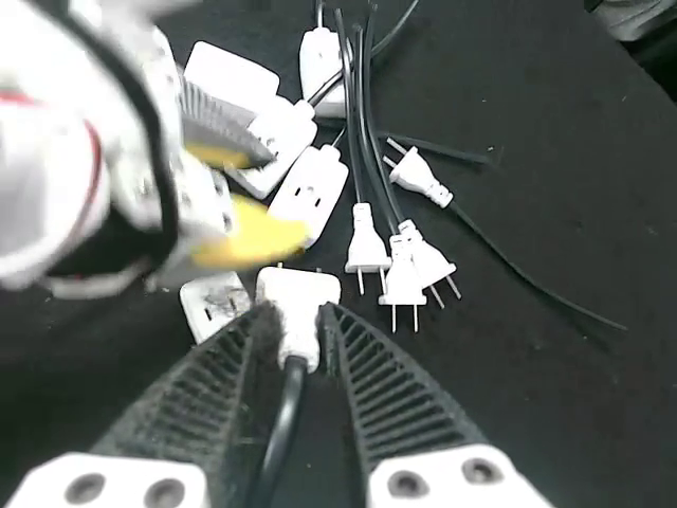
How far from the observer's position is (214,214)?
123mm

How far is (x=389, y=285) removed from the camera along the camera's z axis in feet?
0.84

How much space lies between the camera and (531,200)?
0.31 m

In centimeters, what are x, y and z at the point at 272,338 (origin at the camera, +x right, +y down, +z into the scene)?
(-1.6, 2.4, 12.5)

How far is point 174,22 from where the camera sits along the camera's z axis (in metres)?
0.28

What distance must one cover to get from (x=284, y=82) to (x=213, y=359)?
0.22 m

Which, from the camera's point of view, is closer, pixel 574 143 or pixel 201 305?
pixel 201 305

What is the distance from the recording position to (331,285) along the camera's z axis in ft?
0.47

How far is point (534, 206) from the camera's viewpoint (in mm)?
309

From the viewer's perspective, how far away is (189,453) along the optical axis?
0.08m

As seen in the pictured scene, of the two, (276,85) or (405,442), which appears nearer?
(405,442)

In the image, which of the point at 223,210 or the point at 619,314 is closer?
the point at 223,210

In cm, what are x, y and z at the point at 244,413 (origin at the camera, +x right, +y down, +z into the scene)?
(-1.7, 3.3, 9.5)

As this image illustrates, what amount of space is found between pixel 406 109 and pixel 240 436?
0.26 meters

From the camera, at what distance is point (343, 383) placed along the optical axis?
0.10 m

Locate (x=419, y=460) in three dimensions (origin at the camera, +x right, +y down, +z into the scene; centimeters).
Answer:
(1.4, 3.4, 7.8)

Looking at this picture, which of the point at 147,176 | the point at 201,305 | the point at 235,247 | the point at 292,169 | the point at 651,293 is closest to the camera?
the point at 147,176

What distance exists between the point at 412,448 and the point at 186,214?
7.2 cm

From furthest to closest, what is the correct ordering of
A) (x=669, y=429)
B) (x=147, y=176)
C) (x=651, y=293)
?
1. (x=651, y=293)
2. (x=669, y=429)
3. (x=147, y=176)

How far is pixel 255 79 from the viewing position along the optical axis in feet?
0.86

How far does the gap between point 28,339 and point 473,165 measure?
0.856 ft

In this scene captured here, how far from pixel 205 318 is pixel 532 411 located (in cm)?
18.3

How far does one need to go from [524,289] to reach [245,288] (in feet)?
0.54
